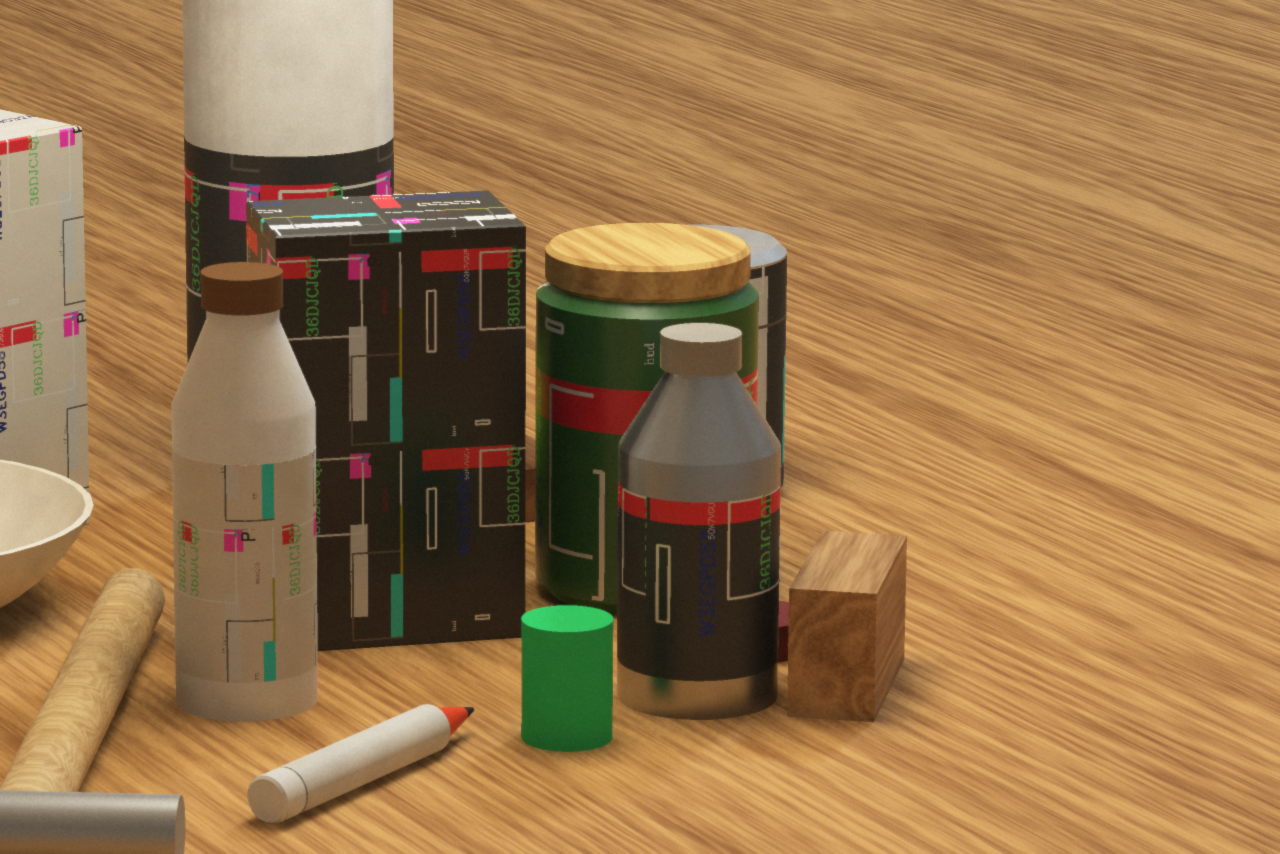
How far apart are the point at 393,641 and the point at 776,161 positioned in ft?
3.07

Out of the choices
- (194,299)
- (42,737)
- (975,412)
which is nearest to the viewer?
(42,737)

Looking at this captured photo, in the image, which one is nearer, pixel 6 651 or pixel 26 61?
pixel 6 651

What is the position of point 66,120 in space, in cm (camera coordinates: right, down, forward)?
(-33.1, -17.7, 298.4)

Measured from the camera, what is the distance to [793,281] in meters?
2.60

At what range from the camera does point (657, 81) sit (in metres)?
3.11

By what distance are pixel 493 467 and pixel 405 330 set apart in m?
0.07

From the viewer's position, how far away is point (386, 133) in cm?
216.1

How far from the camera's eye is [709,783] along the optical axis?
72.49 inches

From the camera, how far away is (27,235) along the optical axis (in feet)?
6.91

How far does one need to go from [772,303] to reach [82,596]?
12.75 inches

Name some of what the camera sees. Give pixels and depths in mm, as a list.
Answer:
- block (846, 626): 1903 mm
- bottle (244, 509): 1885 mm

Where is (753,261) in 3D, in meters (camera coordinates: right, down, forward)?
(0.047, -0.069, 2.164)

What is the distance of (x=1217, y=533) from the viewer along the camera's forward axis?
2.16 metres

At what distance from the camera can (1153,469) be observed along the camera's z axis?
2259mm

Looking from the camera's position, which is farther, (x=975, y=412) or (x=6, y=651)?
(x=975, y=412)

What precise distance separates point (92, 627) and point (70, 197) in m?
0.25

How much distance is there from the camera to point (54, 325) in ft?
6.97
